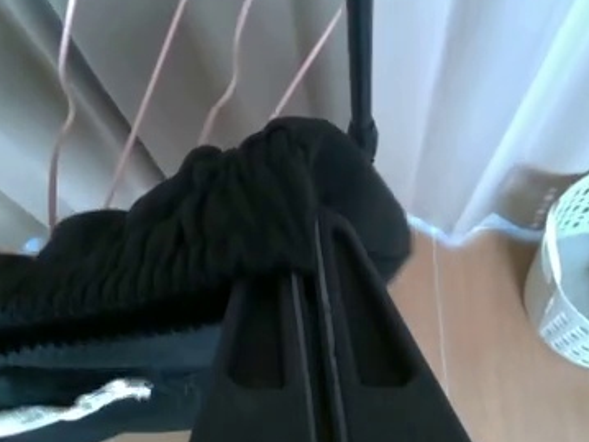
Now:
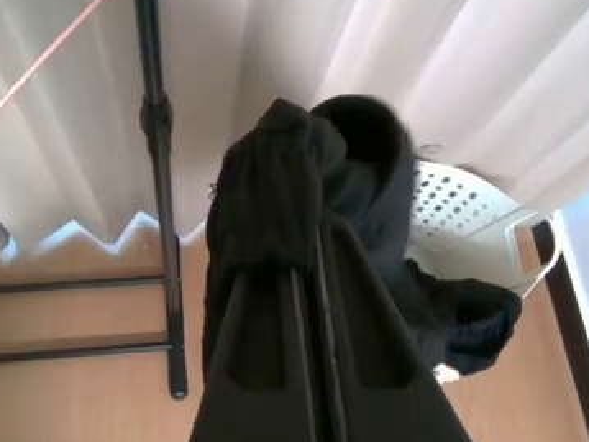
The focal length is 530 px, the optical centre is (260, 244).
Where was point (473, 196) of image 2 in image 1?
out of view
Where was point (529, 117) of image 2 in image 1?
out of view
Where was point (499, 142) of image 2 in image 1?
out of view
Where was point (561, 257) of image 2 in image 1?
out of view
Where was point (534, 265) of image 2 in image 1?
out of view
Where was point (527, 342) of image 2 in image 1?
out of view
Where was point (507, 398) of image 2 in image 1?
out of view
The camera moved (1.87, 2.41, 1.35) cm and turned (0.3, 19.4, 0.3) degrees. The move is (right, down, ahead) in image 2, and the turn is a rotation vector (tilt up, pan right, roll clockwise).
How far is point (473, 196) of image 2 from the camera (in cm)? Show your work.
Same point in image 1: out of view, so can't triangulate
Estimated depth: about 118.0 cm
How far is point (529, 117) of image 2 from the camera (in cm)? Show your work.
Same point in image 1: out of view, so can't triangulate
Estimated depth: about 95.6 cm
